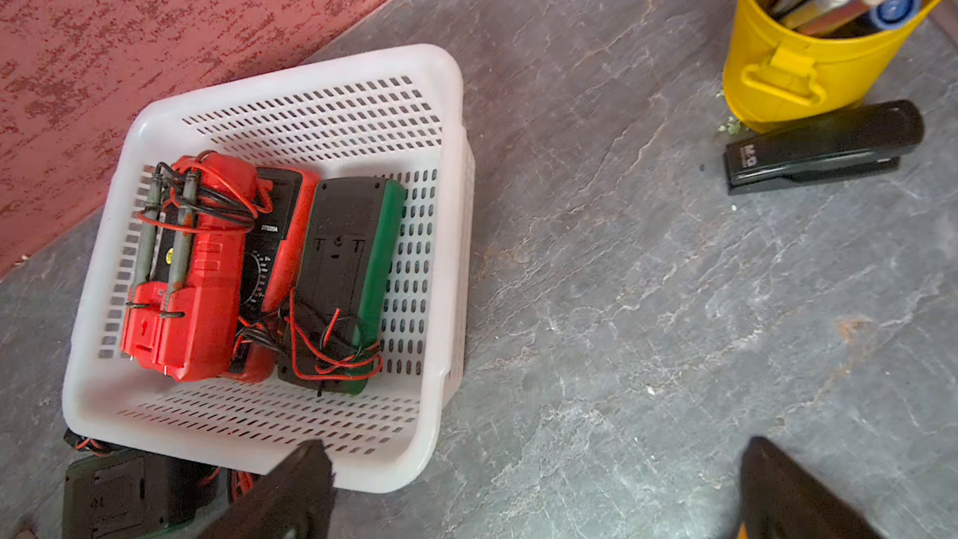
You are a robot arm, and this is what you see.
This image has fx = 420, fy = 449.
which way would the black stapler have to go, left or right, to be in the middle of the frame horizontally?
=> left
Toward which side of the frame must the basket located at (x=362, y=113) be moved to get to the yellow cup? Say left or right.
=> right
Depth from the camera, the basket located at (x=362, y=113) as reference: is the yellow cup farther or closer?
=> closer
